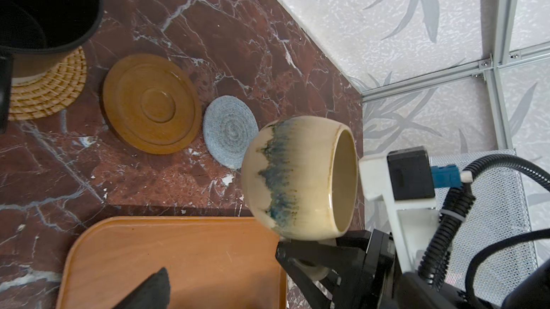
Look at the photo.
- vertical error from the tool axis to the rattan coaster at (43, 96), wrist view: up: 3.4 cm
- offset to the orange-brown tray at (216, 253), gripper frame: left: 8.7 cm; down: 17.6 cm; forward: 17.2 cm
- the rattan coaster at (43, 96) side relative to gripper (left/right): left
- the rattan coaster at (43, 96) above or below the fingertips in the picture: above
